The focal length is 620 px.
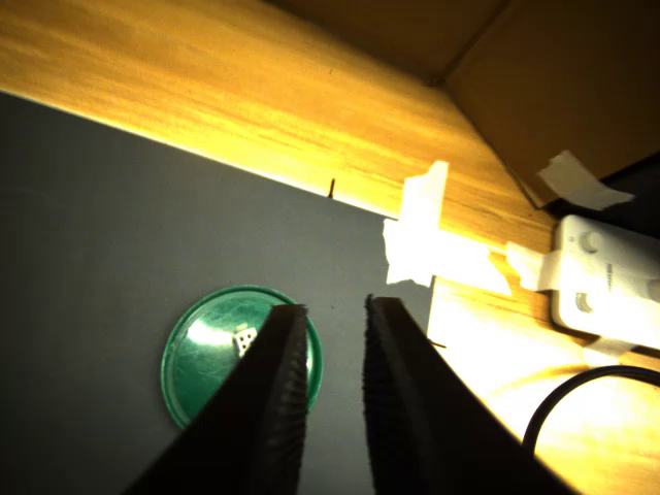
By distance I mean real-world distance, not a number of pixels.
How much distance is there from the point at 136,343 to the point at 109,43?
0.163 meters

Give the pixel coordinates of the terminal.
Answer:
[244,339]

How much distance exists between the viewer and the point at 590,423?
376mm

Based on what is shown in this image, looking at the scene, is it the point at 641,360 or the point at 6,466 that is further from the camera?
the point at 641,360

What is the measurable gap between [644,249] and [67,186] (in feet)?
1.099

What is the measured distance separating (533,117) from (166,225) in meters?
0.216

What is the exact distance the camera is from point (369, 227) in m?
0.360

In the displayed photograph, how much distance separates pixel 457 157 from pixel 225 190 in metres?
0.154

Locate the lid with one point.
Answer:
(201, 362)

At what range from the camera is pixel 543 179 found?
15.48 inches

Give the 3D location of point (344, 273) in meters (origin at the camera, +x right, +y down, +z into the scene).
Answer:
(0.008, 0.014, 0.348)

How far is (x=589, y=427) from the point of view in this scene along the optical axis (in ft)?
1.230

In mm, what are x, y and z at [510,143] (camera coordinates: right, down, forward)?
(112, -66, 394)

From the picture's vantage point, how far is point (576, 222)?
39.9cm

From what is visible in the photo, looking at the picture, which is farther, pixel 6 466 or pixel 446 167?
pixel 446 167

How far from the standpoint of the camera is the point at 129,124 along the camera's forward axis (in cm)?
33.4

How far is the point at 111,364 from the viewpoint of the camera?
0.300 m

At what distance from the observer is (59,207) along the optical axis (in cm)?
30.7
